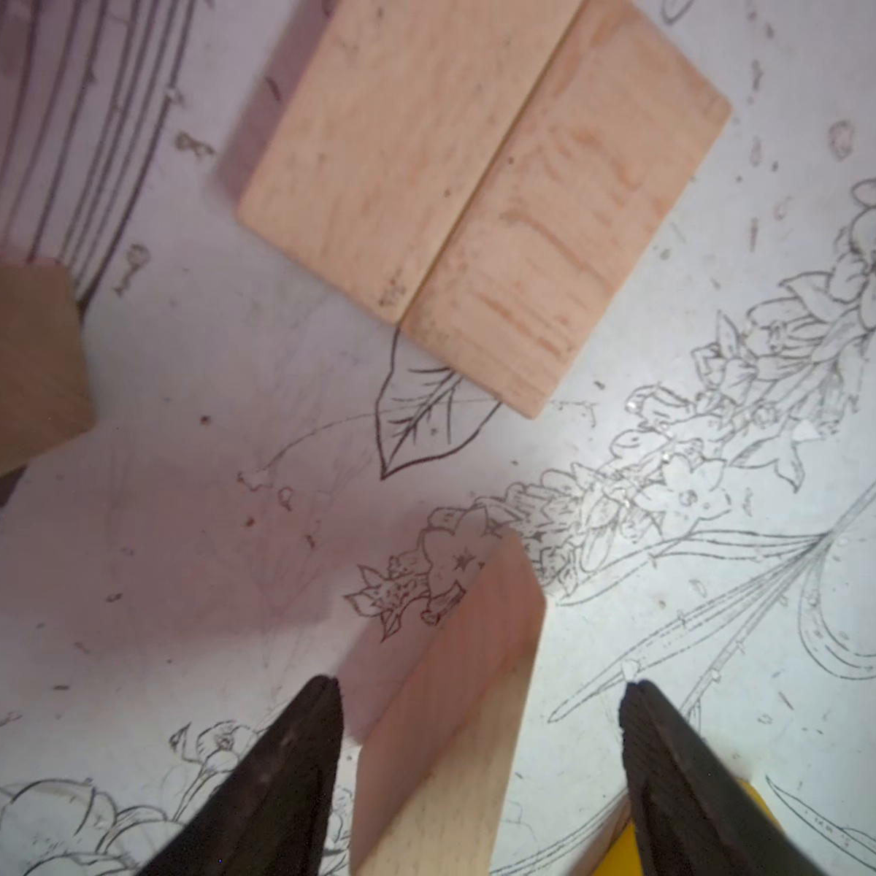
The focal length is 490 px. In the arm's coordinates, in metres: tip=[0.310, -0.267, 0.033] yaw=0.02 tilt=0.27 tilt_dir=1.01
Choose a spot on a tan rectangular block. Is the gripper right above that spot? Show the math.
Tan rectangular block: at (613, 135)
Where the gripper would land: (486, 707)
Offset right in the image ≈ 0.022 m
Offset up in the image ≈ 0.096 m
Image right, in the arm's axes = (cos(yaw), sin(yaw)) = (cos(0.02), sin(0.02)) = (1.000, 0.020)
Image up, in the arm's axes = (-sin(yaw), cos(yaw)) = (-0.020, 1.000)
Move = offset right × image right + offset up × image up = 0.022 × (1.000, 0.020) + 0.096 × (-0.020, 1.000) = (0.020, 0.096) m
Goal = tip + move = (0.310, -0.267) + (0.020, 0.096) = (0.330, -0.171) m
Distance to move = √(0.020² + 0.096²) = 0.098 m
Lined up (within 0.02 m)? 0.098 ≥ 0.02, so no
